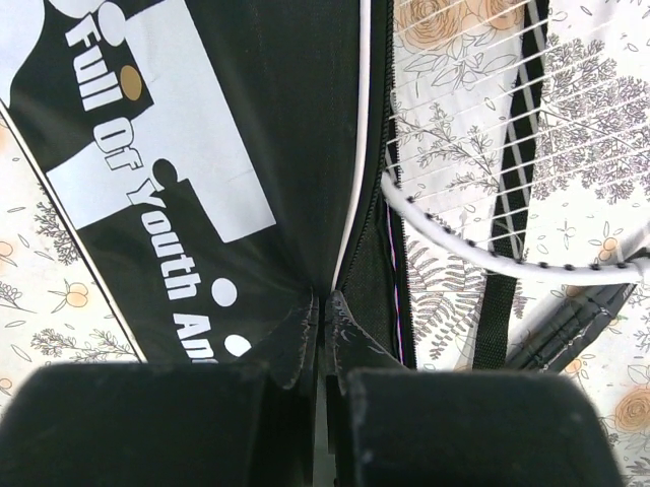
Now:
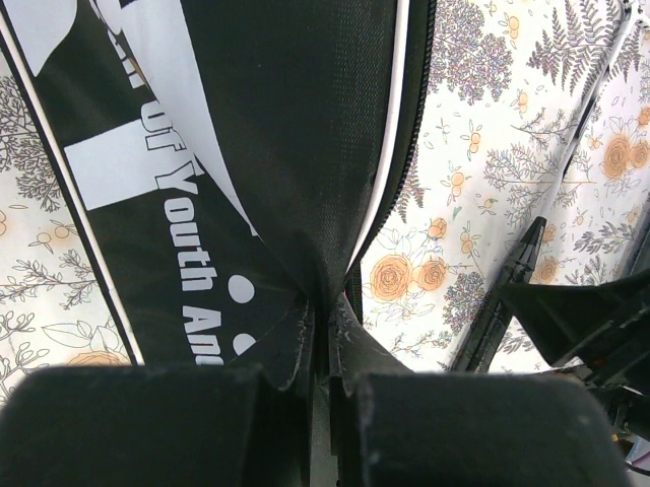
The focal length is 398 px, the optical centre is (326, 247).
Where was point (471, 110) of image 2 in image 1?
[611, 210]
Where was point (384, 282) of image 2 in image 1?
hidden
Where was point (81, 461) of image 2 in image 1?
on the gripper
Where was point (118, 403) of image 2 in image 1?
on the gripper
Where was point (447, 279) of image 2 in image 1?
hidden
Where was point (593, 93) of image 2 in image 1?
out of view
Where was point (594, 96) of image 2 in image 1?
out of view
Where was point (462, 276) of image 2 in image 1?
hidden
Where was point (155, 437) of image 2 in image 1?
on the gripper
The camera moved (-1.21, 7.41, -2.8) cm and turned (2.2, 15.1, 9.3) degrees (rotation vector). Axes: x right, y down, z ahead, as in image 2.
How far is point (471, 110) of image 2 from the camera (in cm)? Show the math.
Same point in image 1: (611, 210)
Lens distortion: small
Without the rotation = (611, 210) rotated by (-2.2, -15.1, -9.3) degrees = (468, 198)
Shift in y = 198 − 110 = 88 px
Pixels from centre = 198 − 247 = -49 px
Depth = (focal length × move down − pixels from centre × move ahead) ÷ shift = (398 × 7.41 − (-49) × (-2.8)) ÷ 88 = (2949.18 − 137.2) ÷ 88 = 2811.98 ÷ 88 = 32.0 cm
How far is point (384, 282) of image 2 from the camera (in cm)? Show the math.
Same point in image 1: hidden, so can't triangulate
Depth by eye ≈ 31.5 cm
